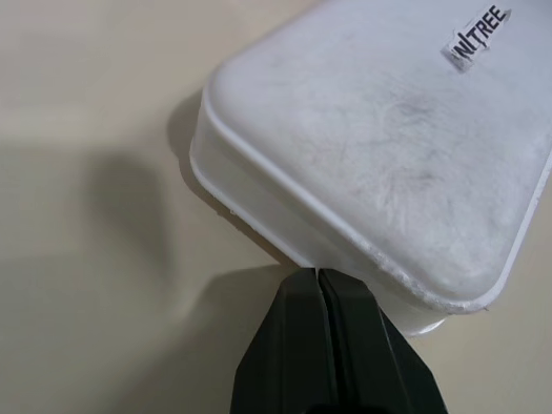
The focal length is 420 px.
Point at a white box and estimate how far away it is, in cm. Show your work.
Pixel: (384, 136)
Edge pixels: (228, 61), (542, 186)
Apparent span = √((542 - 228)² + (186 - 61)²) = 338 px
True span ≈ 8.5 cm
Distance = focal length · true span / apparent span = 420 · 8.5 / 338 = 10.6 cm
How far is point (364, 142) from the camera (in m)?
0.093
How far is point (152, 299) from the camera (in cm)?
9.9
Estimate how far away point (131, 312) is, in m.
0.096
